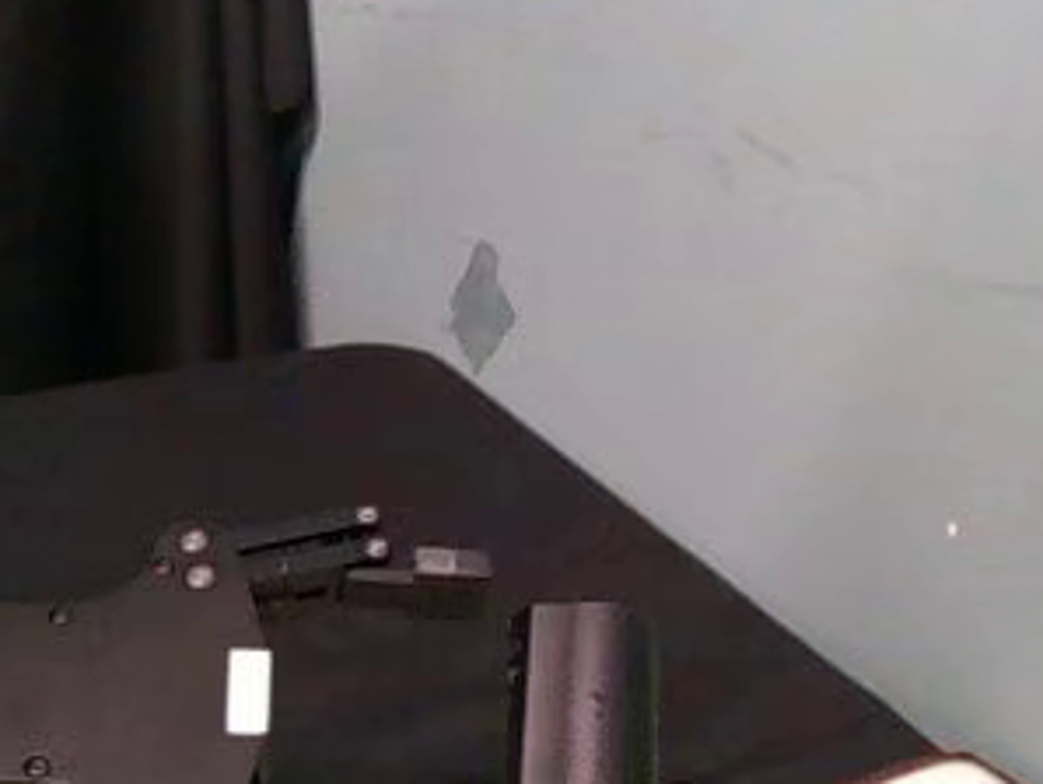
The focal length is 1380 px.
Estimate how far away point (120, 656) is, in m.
0.281
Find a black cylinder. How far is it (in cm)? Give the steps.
Location: (582, 677)
Edges: (512, 778), (656, 778)
Size in the image = 656 - 512 = 144 px
Real size ≈ 1.6 cm
Distance from the camera = focal length * real size / size in the image = 1380 * 1.6 / 144 = 15.3 cm
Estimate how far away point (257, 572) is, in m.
0.305
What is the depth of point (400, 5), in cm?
75.4
